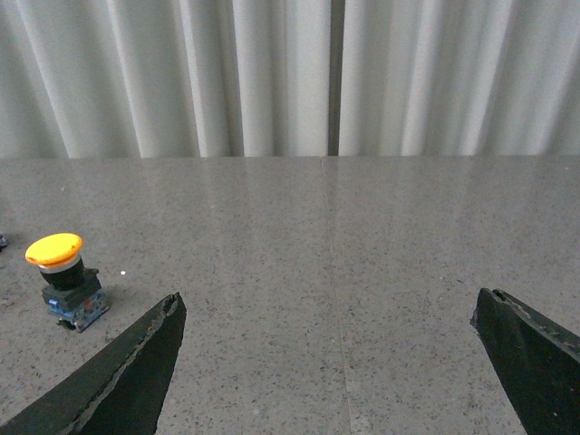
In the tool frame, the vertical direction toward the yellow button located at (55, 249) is down.
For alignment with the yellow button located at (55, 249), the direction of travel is left.
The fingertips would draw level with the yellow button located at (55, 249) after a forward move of 15 centimeters.
